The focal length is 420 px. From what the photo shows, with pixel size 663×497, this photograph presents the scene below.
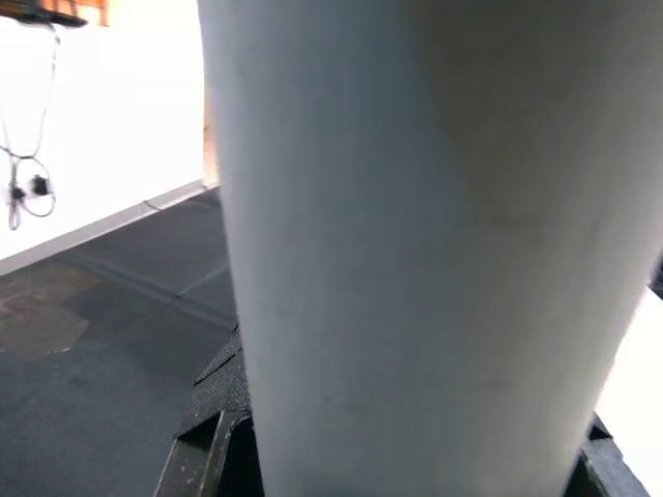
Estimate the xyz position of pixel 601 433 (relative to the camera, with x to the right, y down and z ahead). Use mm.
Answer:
(42, 30, 66)

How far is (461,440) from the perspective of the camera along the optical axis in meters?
0.049

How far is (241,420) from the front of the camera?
64mm

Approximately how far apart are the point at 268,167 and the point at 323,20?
0.014 m

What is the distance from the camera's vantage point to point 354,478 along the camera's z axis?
0.055 metres

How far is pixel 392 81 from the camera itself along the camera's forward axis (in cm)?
3.4

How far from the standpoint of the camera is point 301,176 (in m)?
0.039

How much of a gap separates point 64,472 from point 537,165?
30.4cm

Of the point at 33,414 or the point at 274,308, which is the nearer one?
the point at 274,308

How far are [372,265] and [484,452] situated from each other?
0.096 ft

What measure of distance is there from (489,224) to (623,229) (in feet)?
0.046

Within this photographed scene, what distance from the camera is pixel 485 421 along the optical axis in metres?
0.048

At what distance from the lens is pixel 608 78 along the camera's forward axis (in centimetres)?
3.3

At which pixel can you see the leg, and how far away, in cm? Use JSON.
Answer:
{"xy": [413, 250], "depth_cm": 3.9}

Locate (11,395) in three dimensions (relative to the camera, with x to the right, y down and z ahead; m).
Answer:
(-0.216, 0.101, 0.281)

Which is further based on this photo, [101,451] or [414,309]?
[101,451]

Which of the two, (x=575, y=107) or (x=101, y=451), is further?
(x=101, y=451)

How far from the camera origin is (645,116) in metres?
0.036
